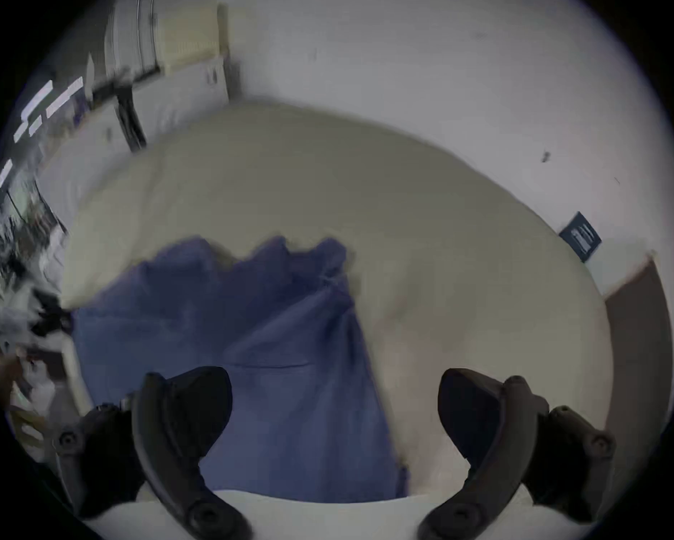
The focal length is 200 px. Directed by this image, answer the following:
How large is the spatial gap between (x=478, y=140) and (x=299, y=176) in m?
0.610

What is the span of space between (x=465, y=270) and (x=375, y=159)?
31.7 centimetres

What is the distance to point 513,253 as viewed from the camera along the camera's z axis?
1.000 ft

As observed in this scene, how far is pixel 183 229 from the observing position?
28.7 centimetres

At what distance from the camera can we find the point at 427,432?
0.165 meters

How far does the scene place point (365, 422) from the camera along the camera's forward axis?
0.563 feet

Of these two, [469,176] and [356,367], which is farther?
[469,176]

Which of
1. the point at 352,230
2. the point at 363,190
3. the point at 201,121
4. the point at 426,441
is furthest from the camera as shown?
the point at 201,121

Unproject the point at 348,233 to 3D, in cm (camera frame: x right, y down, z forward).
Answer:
(1.7, -5.4, 29.5)

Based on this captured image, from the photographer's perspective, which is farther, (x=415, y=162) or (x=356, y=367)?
(x=415, y=162)

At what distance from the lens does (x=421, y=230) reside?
0.310m

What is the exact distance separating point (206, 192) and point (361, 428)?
46.2 centimetres

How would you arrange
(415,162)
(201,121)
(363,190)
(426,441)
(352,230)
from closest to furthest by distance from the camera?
(426,441) < (352,230) < (363,190) < (415,162) < (201,121)

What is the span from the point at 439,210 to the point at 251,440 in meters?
0.445

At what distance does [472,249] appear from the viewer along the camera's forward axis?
0.297 metres

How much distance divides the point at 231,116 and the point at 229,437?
0.979 m

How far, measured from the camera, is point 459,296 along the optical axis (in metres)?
0.251

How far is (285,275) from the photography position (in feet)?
0.803

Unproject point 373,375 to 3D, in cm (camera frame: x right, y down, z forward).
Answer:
(3.9, 11.3, 19.8)

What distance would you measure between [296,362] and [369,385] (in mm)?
81

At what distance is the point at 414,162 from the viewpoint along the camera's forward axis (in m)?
0.436

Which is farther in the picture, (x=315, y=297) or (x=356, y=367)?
(x=315, y=297)

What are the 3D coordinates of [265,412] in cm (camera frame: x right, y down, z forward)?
(-7.3, 14.5, 16.8)
